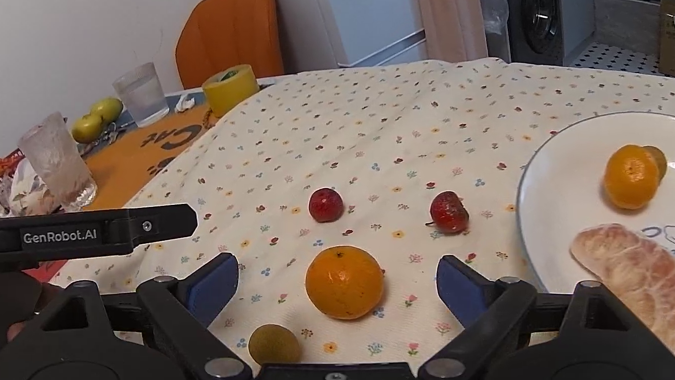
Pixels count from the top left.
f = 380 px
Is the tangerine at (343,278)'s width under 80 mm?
Yes.

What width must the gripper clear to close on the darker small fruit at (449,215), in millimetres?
~21 mm.

